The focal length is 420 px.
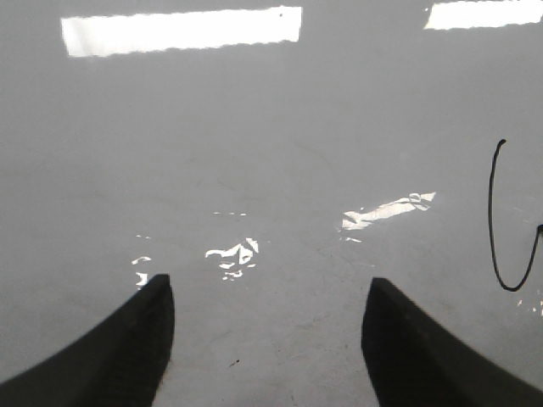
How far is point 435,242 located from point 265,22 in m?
0.157

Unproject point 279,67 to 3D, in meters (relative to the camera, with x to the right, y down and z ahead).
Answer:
(0.004, -0.063, 0.220)

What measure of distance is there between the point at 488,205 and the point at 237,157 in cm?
16.7

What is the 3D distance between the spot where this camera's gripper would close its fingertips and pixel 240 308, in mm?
87

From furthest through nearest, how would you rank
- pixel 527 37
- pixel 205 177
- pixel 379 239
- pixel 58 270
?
pixel 527 37, pixel 379 239, pixel 205 177, pixel 58 270

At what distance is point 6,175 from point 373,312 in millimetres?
149

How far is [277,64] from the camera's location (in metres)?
0.220

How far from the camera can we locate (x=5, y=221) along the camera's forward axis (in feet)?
0.541

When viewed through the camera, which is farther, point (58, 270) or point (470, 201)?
point (470, 201)

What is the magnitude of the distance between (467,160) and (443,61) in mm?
63

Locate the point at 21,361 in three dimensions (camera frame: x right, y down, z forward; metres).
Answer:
(-0.096, 0.067, 0.161)

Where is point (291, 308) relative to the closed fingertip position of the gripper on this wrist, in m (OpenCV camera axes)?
(0.010, 0.027, 0.092)

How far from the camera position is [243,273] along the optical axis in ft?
0.659

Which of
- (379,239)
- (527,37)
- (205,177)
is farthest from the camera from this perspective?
(527,37)

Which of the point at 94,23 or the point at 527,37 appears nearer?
the point at 94,23

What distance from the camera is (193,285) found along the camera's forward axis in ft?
0.626

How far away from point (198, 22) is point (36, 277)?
0.136m

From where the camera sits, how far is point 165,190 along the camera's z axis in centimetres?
19.1

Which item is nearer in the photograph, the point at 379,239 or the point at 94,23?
the point at 94,23

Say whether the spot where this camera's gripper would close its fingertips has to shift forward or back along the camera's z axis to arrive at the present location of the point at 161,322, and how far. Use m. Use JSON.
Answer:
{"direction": "back", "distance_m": 0.020}

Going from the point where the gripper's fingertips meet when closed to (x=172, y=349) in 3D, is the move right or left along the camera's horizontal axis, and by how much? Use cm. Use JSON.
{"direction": "left", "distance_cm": 4.3}

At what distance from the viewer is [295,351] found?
206mm

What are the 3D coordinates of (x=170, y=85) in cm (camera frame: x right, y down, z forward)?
(-4.8, -4.8, 19.8)

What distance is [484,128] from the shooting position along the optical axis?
0.271 metres

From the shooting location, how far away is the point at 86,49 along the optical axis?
0.608 feet

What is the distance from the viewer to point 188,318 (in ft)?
0.617
